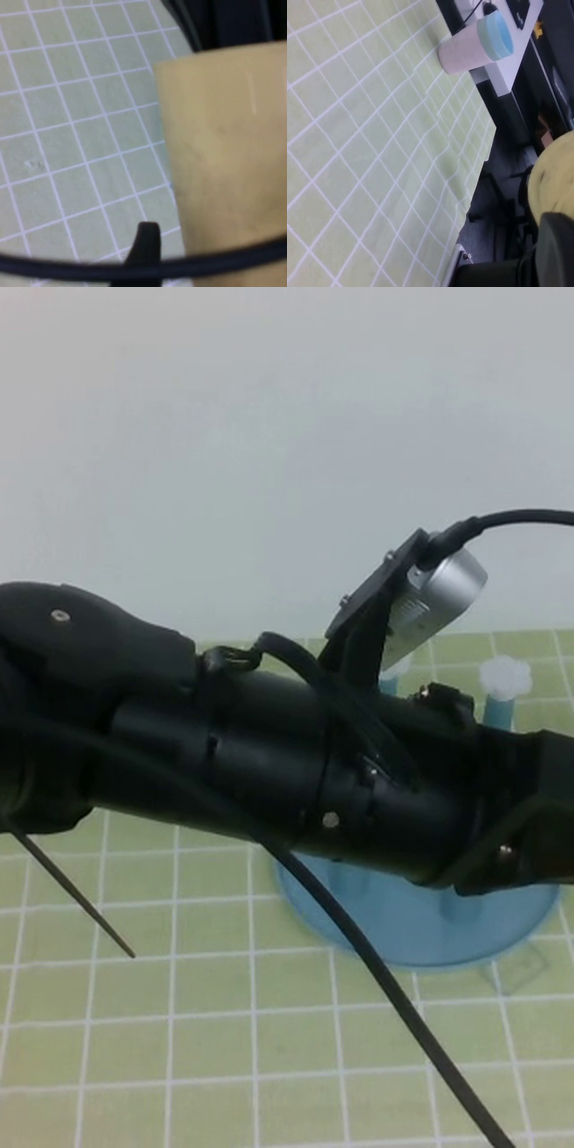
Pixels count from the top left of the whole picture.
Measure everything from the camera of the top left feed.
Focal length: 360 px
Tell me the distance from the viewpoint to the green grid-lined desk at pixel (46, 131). 0.383 meters.
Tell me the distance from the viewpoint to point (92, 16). 0.462 meters.
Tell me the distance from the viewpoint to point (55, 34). 0.433 meters.
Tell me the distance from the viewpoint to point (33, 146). 0.372 meters.
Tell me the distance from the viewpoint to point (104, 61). 0.443 meters.
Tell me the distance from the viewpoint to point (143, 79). 0.454 meters.
